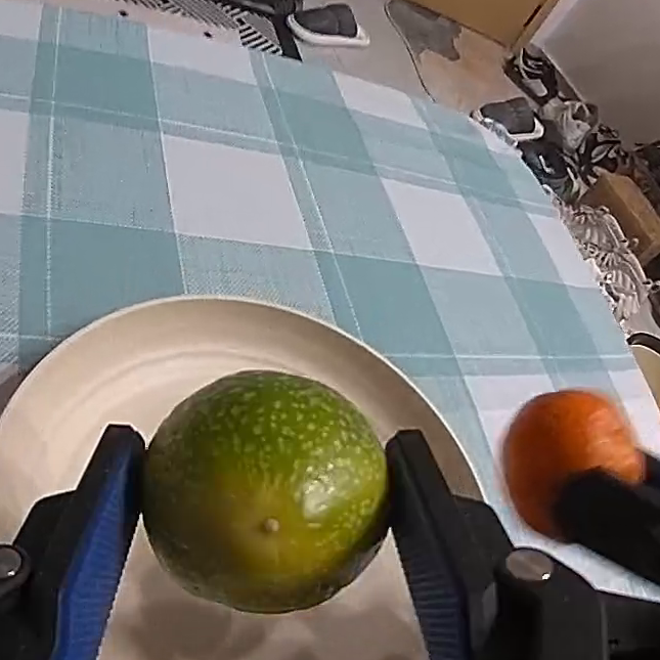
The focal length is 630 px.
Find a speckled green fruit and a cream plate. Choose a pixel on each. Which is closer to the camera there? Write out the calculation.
Speckled green fruit: pixel (266, 493), depth ≈ 9.6 cm
Cream plate: pixel (75, 415), depth ≈ 21.0 cm
Compare the depths: 9.6 < 21.0
Closer to the camera: speckled green fruit
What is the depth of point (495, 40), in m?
2.26
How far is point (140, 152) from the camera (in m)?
0.32
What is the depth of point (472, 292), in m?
0.38
